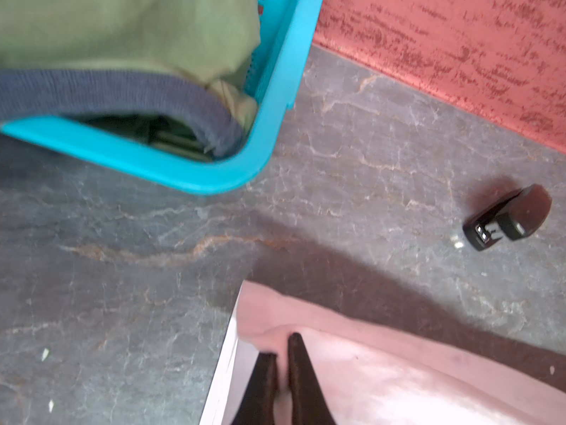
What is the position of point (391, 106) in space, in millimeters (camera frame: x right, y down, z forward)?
(138, -126, 302)

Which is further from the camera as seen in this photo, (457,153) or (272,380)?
(457,153)

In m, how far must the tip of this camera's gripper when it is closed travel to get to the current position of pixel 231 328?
0.099

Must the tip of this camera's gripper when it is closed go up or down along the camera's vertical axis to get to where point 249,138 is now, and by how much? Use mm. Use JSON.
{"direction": "up", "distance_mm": 85}

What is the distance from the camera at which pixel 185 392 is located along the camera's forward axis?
166mm

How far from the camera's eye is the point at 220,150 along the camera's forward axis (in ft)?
0.389

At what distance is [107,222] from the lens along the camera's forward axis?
190 mm

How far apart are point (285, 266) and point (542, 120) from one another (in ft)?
1.415

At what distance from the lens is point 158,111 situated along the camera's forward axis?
0.103 meters

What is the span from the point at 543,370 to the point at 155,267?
1.203ft

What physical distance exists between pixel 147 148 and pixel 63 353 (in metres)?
0.153

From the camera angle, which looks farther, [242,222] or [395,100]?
[395,100]

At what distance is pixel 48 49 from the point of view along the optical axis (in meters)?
0.098

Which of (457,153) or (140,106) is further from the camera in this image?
(457,153)

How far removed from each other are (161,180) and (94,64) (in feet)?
0.178

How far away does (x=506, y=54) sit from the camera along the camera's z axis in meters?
0.285

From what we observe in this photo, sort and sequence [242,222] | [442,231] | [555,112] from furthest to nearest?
[555,112]
[442,231]
[242,222]

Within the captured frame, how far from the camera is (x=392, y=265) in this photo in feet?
0.757

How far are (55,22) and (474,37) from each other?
0.388 meters

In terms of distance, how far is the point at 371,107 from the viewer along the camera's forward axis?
0.965 ft

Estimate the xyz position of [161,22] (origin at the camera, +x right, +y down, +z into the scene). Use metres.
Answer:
(-0.064, -0.093, 0.124)

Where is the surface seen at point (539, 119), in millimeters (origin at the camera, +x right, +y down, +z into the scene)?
(371, -126, 343)

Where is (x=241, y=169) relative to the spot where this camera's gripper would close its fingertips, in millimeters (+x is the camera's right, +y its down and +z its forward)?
(-19, -69, 19)

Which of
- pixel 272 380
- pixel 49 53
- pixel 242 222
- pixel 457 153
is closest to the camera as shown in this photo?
pixel 272 380

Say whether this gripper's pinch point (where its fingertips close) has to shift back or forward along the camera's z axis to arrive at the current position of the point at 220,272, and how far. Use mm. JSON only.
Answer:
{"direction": "forward", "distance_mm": 102}

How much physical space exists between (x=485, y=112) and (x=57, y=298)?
0.516 m

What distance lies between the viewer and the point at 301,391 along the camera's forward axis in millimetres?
66
